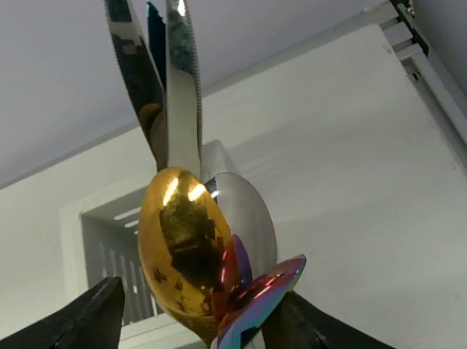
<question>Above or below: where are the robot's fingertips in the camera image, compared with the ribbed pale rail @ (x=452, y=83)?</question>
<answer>Below</answer>
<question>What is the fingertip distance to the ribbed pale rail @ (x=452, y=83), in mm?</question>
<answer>Around 336 mm</answer>
